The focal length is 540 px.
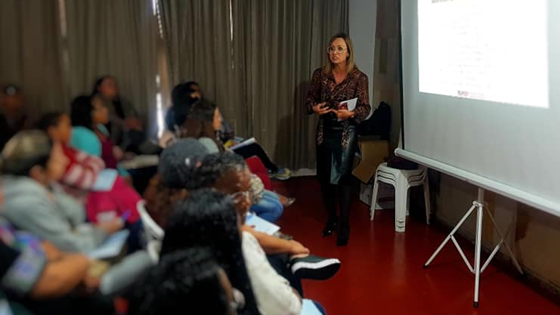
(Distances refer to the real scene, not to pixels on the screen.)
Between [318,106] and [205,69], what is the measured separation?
0.78m

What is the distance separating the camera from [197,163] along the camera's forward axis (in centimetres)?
125

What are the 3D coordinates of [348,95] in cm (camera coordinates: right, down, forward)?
(38, -34, 292)

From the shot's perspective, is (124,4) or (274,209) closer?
(124,4)

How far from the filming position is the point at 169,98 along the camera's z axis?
119 cm

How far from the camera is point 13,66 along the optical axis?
3.12 feet

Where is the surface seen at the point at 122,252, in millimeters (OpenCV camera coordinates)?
(-308, 185, 1065)

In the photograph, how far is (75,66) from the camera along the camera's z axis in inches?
40.9

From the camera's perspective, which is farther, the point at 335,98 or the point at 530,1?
the point at 335,98

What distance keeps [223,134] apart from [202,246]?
31 cm

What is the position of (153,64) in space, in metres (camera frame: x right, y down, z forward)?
(-0.27, -0.20, 1.16)

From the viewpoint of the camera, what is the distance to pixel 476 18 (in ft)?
8.32

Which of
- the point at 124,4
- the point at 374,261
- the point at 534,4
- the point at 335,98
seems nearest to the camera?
the point at 124,4

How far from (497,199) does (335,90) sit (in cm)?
125

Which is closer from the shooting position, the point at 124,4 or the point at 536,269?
the point at 124,4

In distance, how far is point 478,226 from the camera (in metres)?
2.77

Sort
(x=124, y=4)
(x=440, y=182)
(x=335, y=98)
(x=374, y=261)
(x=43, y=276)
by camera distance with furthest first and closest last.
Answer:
(x=440, y=182), (x=374, y=261), (x=335, y=98), (x=124, y=4), (x=43, y=276)

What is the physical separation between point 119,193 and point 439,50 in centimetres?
225

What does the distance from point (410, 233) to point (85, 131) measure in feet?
10.2

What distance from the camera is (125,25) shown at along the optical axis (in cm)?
111

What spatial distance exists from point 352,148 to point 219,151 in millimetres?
2123

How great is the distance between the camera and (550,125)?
222 centimetres

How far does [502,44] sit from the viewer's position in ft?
7.78
